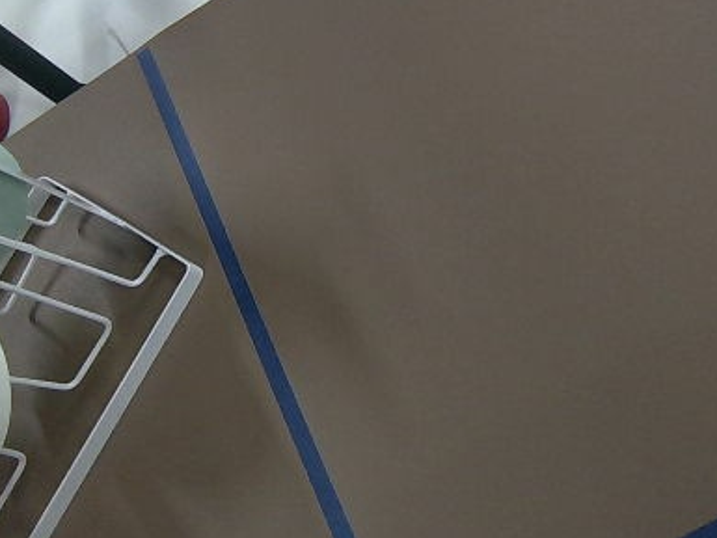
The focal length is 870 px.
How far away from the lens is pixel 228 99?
511mm

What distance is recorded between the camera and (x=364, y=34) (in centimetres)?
48.7

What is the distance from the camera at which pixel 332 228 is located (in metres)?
0.464

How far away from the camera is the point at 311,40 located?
1.636 ft

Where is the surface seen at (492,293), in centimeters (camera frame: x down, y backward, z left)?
(1.2, -42.1, -6.6)

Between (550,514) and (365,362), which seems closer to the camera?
(550,514)

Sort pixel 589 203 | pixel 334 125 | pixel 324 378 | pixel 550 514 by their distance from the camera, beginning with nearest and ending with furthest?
pixel 550 514
pixel 589 203
pixel 324 378
pixel 334 125

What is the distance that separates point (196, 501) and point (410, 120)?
22.7 centimetres

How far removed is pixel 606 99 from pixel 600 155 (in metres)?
0.030

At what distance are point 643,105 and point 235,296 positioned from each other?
0.771ft

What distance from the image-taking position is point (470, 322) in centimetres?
42.1

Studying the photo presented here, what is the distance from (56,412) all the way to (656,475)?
1.059ft

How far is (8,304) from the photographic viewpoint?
0.527m

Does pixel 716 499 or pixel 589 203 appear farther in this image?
pixel 589 203

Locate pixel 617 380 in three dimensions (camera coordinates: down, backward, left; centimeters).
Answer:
(5.1, -38.7, -11.8)

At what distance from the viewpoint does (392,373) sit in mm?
430

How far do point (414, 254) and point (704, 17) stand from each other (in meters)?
0.186

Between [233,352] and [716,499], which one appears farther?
[233,352]

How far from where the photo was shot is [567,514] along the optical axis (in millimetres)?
382

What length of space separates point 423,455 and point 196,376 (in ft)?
0.441

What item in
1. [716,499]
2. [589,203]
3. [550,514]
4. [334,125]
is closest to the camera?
[716,499]

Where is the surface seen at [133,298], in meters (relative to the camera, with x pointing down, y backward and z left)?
(0.016, -0.496, 0.125)

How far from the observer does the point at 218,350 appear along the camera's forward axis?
0.471 meters
